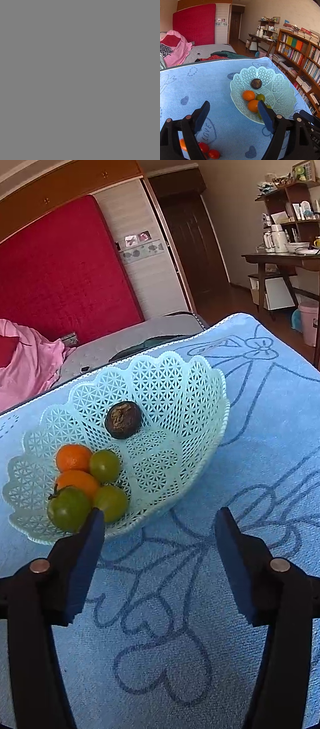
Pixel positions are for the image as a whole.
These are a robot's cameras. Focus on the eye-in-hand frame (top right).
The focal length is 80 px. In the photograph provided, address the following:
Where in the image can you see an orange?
[183, 144]

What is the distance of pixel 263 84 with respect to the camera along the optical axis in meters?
0.294

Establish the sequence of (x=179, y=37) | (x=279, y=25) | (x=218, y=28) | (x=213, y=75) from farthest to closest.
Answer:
(x=218, y=28), (x=279, y=25), (x=179, y=37), (x=213, y=75)

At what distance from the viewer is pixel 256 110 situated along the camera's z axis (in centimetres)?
19.2

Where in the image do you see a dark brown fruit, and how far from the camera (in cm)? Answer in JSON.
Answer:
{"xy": [256, 83], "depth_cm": 26.5}

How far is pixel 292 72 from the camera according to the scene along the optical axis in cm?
127.3

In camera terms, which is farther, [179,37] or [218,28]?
[218,28]

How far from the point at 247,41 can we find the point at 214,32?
136.2cm

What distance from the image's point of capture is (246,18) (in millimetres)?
3144

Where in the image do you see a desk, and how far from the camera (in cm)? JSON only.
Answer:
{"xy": [262, 39], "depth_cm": 167.0}

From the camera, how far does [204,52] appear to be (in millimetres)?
1392

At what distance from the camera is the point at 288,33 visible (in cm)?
109.9

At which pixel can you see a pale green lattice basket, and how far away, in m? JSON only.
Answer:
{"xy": [281, 86], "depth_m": 0.262}

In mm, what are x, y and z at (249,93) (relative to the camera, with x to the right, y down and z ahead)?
(27, 38, 218)

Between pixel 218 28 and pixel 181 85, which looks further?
pixel 218 28

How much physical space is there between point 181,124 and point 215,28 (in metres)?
3.322

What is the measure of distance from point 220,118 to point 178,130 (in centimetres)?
14.6

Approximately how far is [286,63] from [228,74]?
1703 mm

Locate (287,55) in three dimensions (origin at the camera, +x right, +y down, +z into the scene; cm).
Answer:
(104.5, -52.0, 133.9)

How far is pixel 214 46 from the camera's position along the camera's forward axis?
1775mm

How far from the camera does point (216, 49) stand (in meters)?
1.564
